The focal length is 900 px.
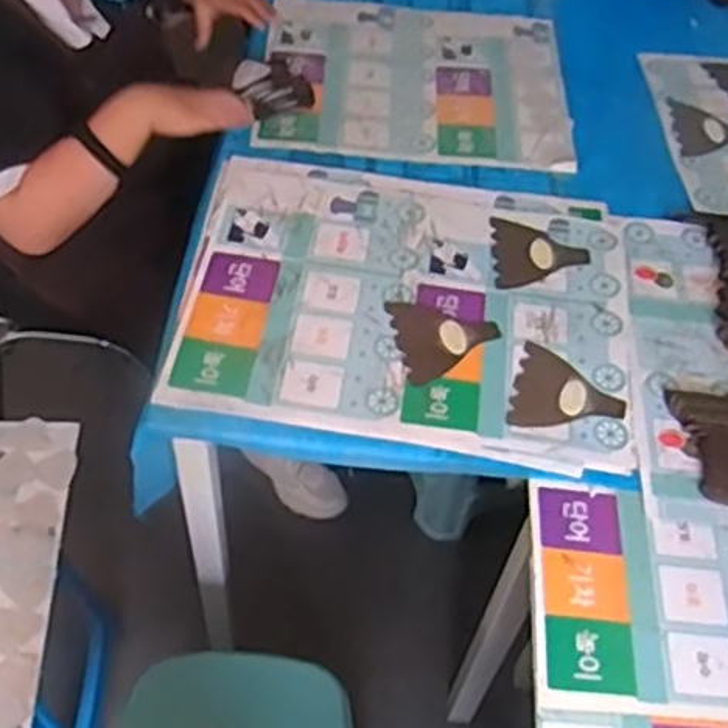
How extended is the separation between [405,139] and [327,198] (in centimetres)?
17.4

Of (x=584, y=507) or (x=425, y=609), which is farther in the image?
(x=425, y=609)

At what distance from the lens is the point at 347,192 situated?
1185 millimetres

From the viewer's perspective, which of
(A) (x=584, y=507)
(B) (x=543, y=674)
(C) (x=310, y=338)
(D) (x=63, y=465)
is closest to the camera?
(B) (x=543, y=674)

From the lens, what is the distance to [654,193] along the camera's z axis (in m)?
1.225

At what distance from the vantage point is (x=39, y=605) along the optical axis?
45.16 inches

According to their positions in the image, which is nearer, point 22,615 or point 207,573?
point 22,615

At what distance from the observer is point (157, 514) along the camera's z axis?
1597mm

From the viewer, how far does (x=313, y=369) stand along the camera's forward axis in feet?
3.310

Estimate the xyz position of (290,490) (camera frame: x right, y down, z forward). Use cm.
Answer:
(-13.9, 23.8, 168.7)

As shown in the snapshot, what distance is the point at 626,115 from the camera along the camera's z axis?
4.358 ft

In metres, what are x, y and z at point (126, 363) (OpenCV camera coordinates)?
(-0.389, -0.001, 1.484)

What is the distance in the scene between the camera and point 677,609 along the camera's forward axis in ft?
2.877

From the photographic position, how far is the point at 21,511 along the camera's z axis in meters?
1.222

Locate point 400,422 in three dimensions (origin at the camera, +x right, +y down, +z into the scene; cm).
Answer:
(4.0, 6.4, 97.6)

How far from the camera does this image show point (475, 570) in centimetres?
165.5

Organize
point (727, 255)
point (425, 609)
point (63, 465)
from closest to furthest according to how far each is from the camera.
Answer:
point (727, 255)
point (63, 465)
point (425, 609)

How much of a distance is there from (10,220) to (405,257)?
49.7 cm

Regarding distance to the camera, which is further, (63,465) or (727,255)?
(63,465)

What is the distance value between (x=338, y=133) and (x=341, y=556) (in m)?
0.825

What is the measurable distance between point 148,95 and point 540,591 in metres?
0.741

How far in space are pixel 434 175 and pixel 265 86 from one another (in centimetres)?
27.3

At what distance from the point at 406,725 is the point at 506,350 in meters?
0.930
